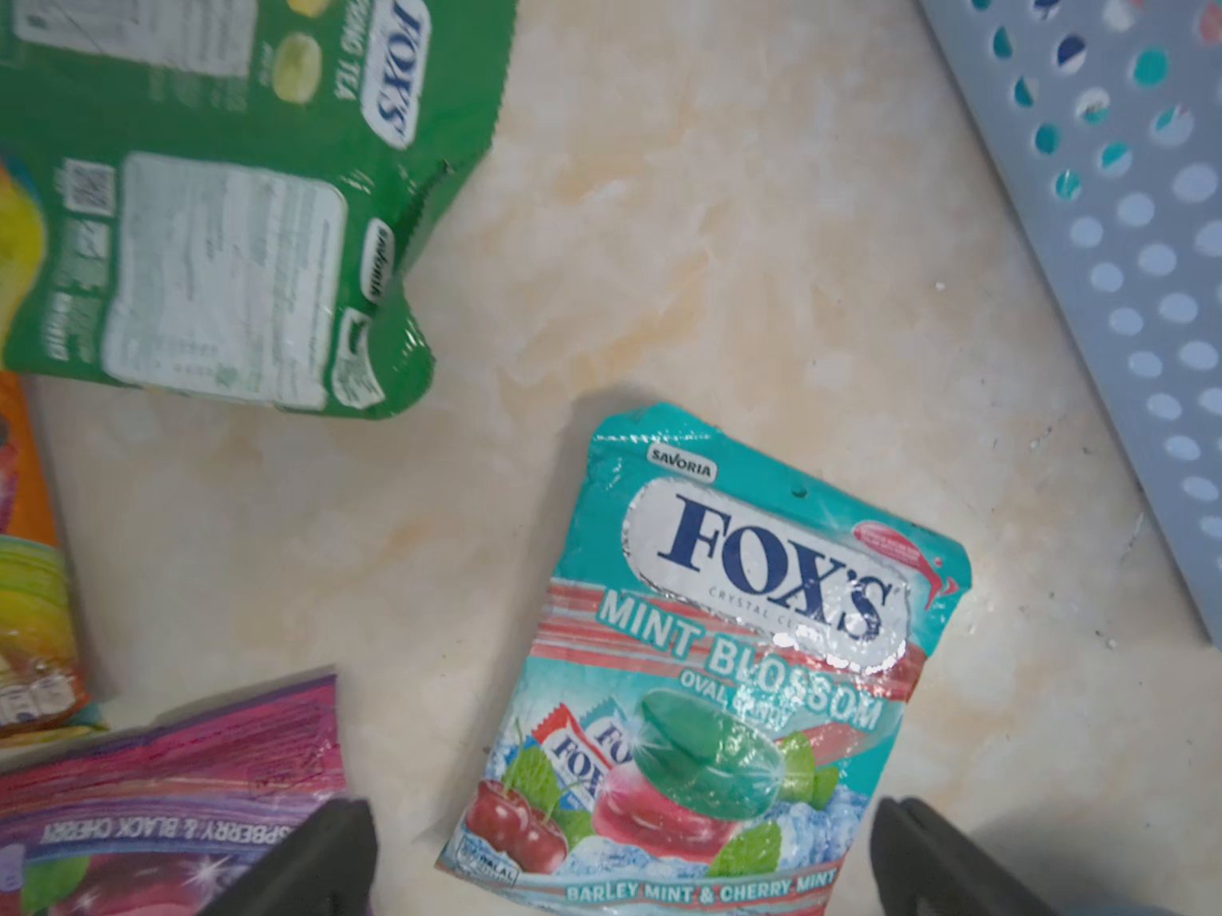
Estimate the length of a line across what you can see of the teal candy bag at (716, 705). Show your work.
Physical size ≈ 12.1 cm
Opposite edges: (538, 630), (880, 775)
Size in the image = √((880 − 538)² + (775 − 630)²) = 371 px
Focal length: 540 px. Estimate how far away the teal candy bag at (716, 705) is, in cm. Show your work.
Depth = focal length × physical size ÷ size in the image = 540 × 12.1 ÷ 371 = 17.6 cm
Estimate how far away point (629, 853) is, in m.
0.171
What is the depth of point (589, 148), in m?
0.171
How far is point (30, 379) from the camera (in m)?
0.164
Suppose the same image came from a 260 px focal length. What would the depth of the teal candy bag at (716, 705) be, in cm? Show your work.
Depth = focal length × physical size ÷ size in the image = 260 × 12.1 ÷ 371 = 8.5 cm
